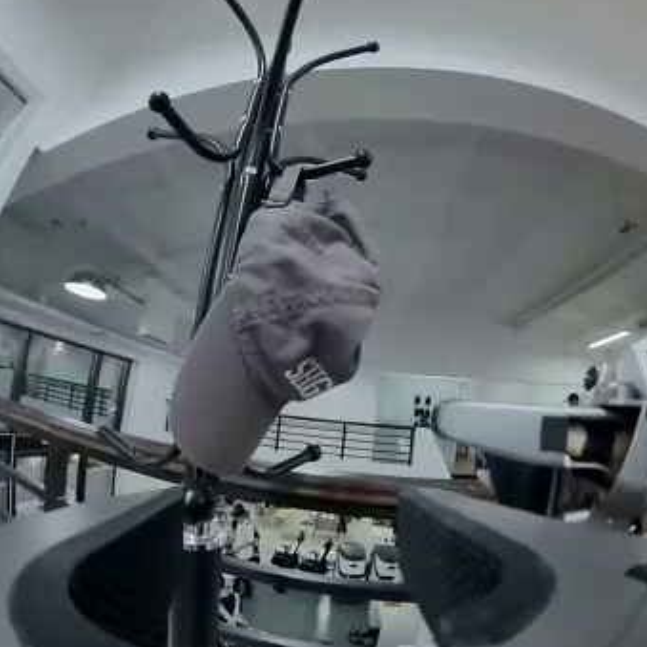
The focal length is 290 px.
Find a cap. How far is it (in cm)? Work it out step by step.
Location: (273, 334)
Edge pixels: (211, 306), (354, 376)
Size in pixels = sqrt((354 - 211)^2 + (376 - 306)^2) = 159 px
True size: about 11.3 cm
Distance = focal length * true size / size in pixels = 290 * 11.3 / 159 = 20.6 cm
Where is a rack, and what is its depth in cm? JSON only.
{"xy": [252, 155], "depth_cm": 28.2}
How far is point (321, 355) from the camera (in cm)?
19.8
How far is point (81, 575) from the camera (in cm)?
3.8
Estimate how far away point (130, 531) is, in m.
0.056
